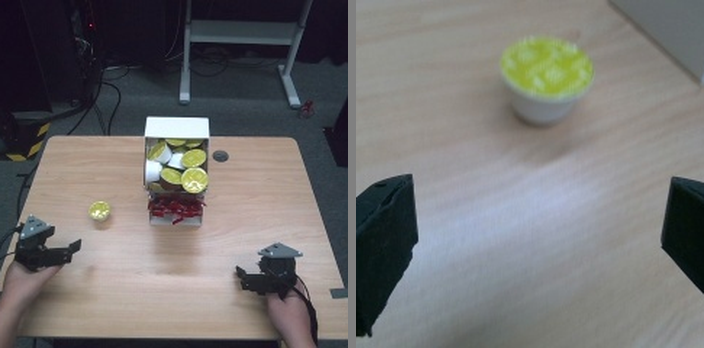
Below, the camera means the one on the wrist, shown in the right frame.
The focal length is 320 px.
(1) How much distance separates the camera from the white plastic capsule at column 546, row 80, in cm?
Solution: Around 17.3 cm.
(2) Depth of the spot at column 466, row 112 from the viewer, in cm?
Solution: Around 19.9 cm.
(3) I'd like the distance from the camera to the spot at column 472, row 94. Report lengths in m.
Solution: Around 0.208 m.
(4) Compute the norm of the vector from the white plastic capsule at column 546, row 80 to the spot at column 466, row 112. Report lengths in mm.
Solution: Around 57 mm.
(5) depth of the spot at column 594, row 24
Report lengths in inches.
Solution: Around 10.8 in.
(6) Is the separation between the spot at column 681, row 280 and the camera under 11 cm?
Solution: Nope.
